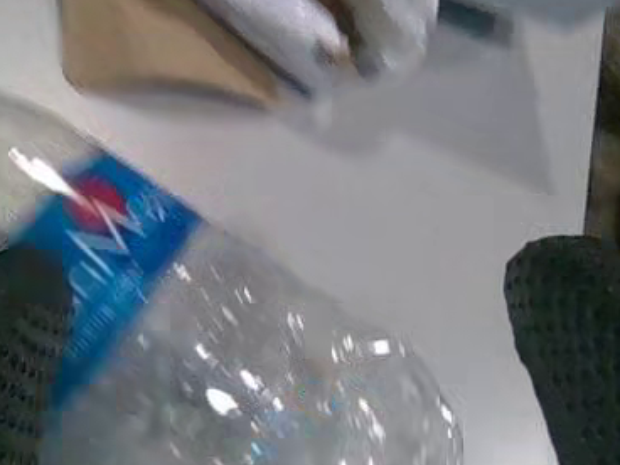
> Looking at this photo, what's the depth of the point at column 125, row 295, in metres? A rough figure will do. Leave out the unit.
0.13
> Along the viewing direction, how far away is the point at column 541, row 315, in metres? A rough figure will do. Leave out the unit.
0.09
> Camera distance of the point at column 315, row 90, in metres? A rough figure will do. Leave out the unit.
0.24
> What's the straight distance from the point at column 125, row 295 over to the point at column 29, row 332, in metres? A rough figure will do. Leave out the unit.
0.06
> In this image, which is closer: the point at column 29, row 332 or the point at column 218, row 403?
point at column 29, row 332
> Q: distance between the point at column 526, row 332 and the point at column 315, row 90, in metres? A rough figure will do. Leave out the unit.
0.16
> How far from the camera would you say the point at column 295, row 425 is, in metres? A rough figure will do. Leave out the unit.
0.17
